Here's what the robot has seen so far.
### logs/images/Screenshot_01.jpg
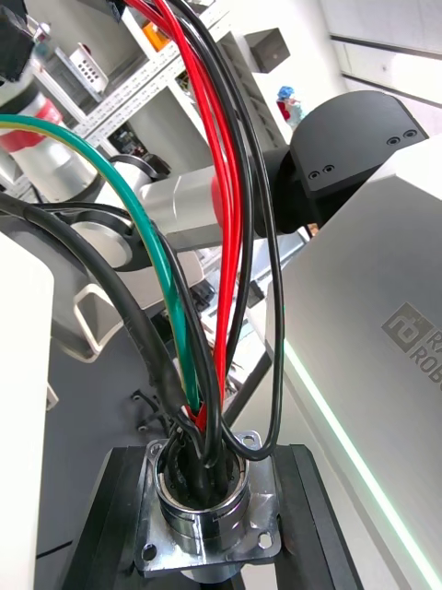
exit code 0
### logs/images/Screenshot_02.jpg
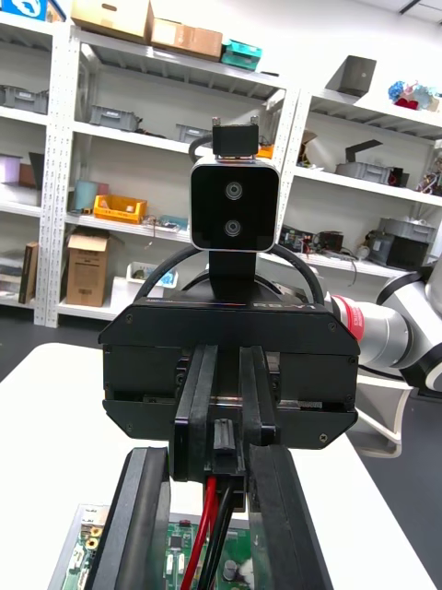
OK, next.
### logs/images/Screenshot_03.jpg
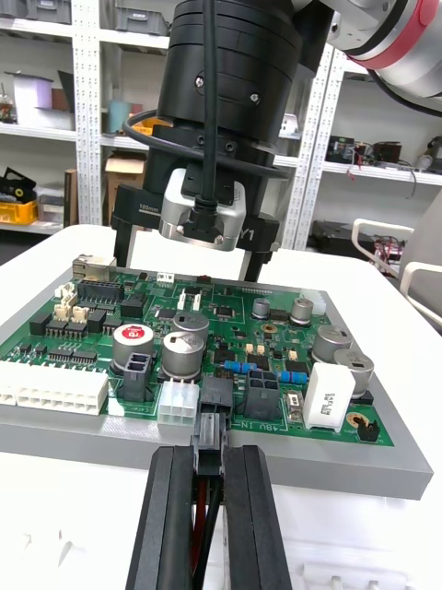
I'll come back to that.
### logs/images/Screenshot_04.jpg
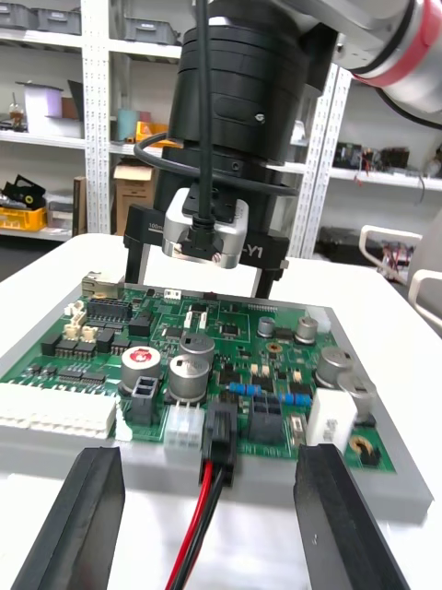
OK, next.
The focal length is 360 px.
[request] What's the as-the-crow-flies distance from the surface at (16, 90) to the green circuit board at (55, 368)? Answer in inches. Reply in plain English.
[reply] About 110.3in, straight-line.
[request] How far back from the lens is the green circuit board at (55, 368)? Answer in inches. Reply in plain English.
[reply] That's 7.0in.
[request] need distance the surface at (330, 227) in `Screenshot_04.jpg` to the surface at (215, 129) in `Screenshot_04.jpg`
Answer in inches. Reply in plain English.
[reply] The distance is about 103.9in.
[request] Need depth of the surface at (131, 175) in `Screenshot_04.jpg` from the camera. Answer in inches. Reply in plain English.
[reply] I'd estimate 87.9in.
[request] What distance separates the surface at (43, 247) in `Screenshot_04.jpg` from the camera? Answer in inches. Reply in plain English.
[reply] The surface at (43, 247) in `Screenshot_04.jpg` sits about 95.0in away.
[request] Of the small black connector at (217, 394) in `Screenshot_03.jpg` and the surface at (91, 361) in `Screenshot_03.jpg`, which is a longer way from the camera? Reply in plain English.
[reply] The surface at (91, 361) in `Screenshot_03.jpg` is the more distant one.
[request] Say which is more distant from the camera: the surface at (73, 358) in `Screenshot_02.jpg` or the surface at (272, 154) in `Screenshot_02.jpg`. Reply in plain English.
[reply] Probably the surface at (272, 154) in `Screenshot_02.jpg`.
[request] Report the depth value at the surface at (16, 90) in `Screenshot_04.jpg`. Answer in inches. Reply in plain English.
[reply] I'd estimate 90.8in.
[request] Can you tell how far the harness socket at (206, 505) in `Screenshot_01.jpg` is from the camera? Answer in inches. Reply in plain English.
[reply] The harness socket at (206, 505) in `Screenshot_01.jpg` sits about 3.4in away.
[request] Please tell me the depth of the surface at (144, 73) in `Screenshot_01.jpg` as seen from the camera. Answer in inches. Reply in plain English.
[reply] 77.6in from the camera.
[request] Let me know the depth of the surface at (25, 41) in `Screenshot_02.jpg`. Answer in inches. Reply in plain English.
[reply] Roughly 82.0in from the viewpoint.
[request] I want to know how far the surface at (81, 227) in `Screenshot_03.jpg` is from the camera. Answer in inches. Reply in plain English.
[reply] It's roughly 33.1in from the lens.
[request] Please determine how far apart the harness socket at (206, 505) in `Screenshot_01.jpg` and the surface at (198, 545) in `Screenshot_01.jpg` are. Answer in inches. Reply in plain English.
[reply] Approximately 0.3in.
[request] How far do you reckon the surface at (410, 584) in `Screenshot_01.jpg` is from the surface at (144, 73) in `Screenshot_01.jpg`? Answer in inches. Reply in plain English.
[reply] Somewhere around 91.2in.
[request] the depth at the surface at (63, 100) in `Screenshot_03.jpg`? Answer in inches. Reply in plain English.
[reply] Depth: 86.7in.
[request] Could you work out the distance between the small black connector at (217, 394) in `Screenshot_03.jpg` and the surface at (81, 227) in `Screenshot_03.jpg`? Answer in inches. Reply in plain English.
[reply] 31.2in
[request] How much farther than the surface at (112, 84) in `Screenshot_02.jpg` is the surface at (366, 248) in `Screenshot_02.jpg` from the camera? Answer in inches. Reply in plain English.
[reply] The gap is 23.3in.
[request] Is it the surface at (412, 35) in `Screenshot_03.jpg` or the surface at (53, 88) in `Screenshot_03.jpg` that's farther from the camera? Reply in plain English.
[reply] The surface at (53, 88) in `Screenshot_03.jpg` sits farther back.
